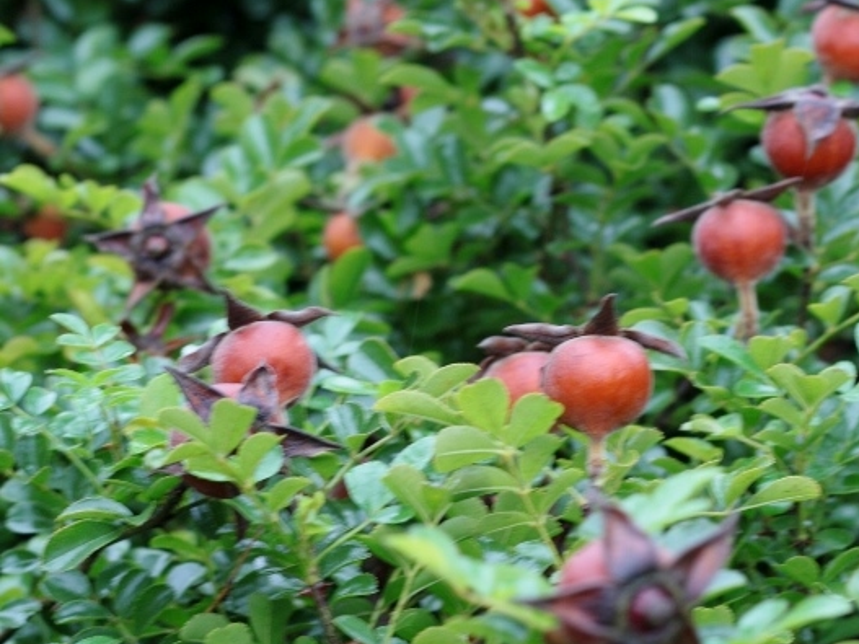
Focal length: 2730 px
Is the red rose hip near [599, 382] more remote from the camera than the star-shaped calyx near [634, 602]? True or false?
True.
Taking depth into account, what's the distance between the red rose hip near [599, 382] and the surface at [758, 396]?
6 cm.
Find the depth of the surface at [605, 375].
59 cm.
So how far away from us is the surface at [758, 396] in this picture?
63 cm.
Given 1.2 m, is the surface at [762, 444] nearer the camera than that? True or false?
True.
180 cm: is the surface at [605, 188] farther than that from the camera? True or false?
False.
